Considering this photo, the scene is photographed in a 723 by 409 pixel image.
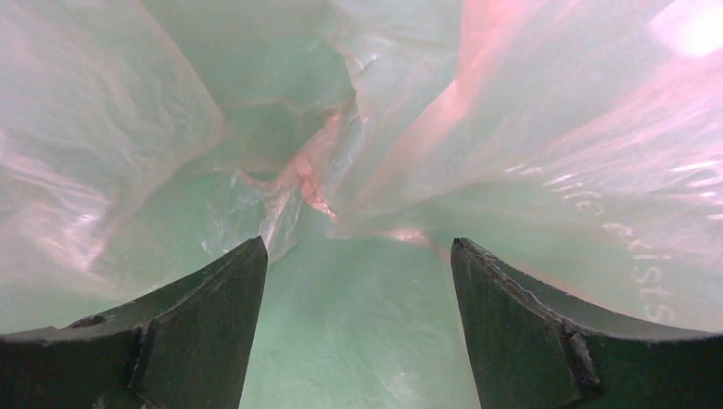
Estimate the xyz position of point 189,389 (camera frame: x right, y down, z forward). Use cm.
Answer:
(-3.6, 3.9, 8.4)

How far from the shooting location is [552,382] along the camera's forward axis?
71 mm

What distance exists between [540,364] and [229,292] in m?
0.077

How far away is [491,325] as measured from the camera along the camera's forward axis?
0.104 meters

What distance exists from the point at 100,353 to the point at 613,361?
2.78 inches

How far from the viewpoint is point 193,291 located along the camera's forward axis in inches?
3.63

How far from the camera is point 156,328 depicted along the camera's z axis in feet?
0.232

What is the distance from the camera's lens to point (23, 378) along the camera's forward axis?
0.047m

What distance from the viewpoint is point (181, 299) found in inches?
3.47

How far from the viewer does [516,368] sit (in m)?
0.088

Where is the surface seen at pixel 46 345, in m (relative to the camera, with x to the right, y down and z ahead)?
(-0.036, 0.016, 0.046)

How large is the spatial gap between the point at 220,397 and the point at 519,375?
0.073 metres

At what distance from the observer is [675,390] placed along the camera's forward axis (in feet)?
0.157

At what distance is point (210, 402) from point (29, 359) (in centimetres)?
5.8

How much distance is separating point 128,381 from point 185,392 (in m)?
0.023

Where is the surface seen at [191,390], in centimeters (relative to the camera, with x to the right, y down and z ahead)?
(-3.6, 3.9, 8.5)

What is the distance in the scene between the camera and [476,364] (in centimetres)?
11.8
